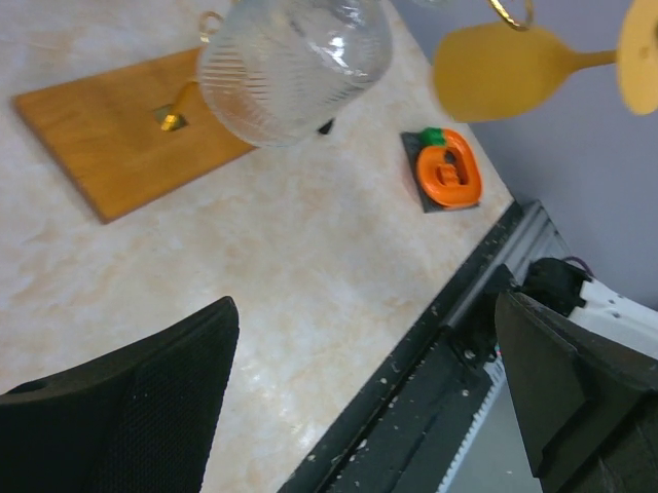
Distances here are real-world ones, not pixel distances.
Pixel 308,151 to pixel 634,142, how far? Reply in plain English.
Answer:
It comes to 54.3 cm.
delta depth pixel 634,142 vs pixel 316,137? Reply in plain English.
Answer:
10.9 cm more distance.
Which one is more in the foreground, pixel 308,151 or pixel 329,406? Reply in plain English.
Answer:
Pixel 329,406, by the look of it.
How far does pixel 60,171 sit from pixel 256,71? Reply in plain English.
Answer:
About 28.7 cm apart.
